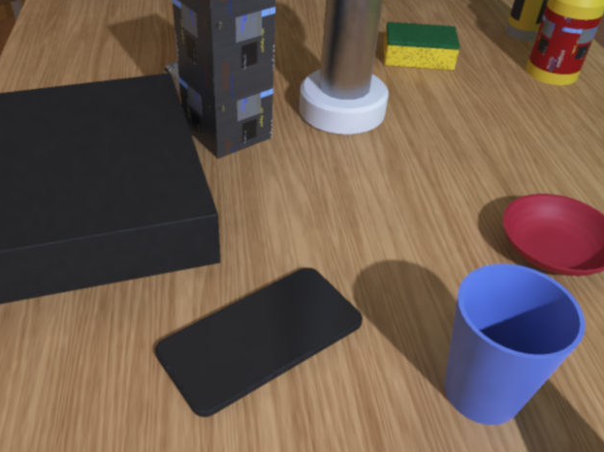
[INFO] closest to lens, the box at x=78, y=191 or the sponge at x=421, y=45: The box
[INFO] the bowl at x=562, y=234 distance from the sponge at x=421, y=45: 33.4 cm
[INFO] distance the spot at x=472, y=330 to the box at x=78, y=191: 33.8 cm
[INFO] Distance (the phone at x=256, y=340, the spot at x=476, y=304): 16.5 cm
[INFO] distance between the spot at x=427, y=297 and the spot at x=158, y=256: 23.1 cm
